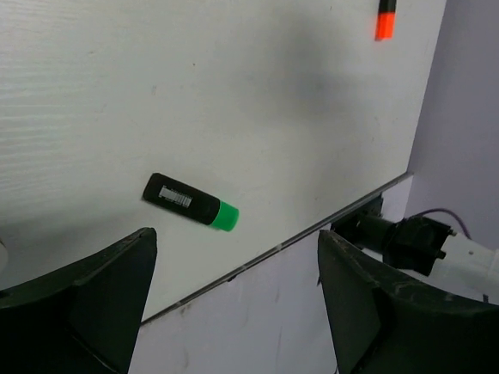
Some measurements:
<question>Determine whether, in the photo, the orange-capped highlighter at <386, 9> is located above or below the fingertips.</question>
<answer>The orange-capped highlighter at <386, 9> appears above the fingertips in the photo.</answer>
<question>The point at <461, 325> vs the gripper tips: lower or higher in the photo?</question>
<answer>The point at <461, 325> is lower in the photo.</answer>
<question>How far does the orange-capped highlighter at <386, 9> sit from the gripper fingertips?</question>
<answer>44.5 centimetres away.</answer>
